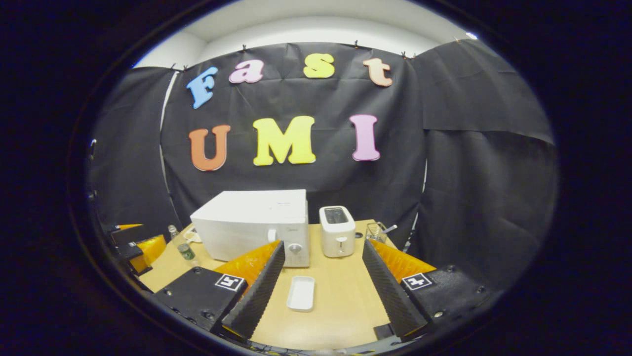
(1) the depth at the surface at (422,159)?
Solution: Approximately 36.7 inches
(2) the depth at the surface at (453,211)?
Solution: Approximately 27.5 inches
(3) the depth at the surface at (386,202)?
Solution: Approximately 39.8 inches
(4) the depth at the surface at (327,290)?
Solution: Approximately 16.1 inches
